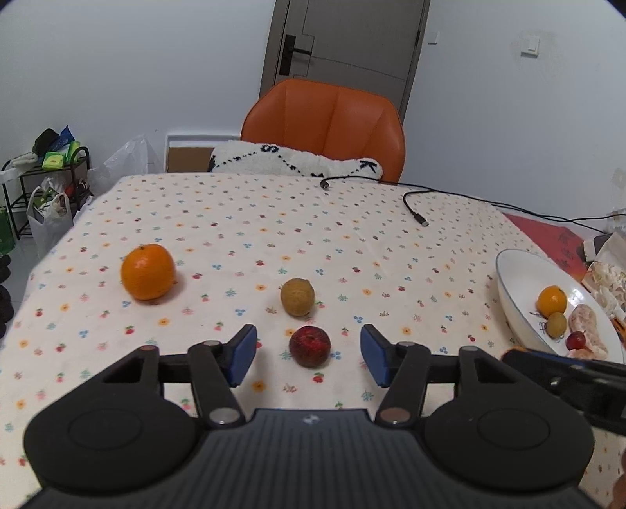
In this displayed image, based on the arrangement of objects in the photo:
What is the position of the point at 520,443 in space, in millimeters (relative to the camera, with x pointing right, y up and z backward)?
(45, -39, -41)

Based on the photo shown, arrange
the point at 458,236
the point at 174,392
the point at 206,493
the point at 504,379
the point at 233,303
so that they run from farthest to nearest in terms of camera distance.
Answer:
the point at 458,236, the point at 233,303, the point at 174,392, the point at 504,379, the point at 206,493

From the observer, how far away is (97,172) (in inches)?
44.17

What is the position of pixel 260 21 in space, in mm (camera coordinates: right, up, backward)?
(-261, 1236, -1100)

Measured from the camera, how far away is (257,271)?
243 mm

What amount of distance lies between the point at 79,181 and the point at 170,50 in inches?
33.72

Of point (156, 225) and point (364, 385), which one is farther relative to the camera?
point (156, 225)

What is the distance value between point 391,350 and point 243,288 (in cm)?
13.9

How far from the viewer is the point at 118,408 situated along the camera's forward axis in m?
0.05

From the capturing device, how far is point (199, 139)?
4.592 feet

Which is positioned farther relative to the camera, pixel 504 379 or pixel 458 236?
pixel 458 236

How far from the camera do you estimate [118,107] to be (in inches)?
45.54

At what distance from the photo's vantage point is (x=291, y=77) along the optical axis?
4.358ft

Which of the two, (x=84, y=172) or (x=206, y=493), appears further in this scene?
(x=84, y=172)

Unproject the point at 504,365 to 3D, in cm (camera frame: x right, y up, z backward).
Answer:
(6.6, -3.5, -7.9)

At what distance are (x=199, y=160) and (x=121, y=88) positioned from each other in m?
0.65

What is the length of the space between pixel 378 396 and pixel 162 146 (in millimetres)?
1654

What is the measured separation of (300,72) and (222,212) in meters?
1.39

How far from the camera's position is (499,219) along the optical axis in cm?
49.2

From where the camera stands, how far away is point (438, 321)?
9.02 inches

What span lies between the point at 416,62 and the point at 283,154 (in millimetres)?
1314

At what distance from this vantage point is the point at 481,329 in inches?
8.95

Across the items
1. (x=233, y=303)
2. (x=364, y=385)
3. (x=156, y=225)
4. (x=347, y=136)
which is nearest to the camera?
(x=364, y=385)
